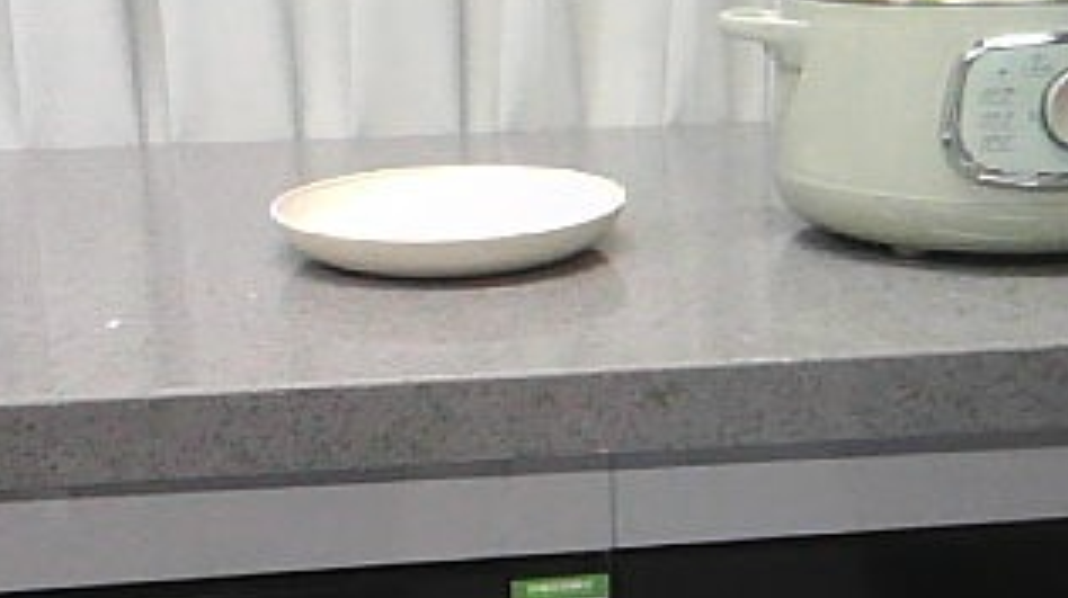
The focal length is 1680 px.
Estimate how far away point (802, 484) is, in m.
0.75
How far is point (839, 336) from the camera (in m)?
0.76
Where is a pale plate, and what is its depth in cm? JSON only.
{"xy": [441, 234], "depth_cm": 86.6}
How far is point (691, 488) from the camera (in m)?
0.75
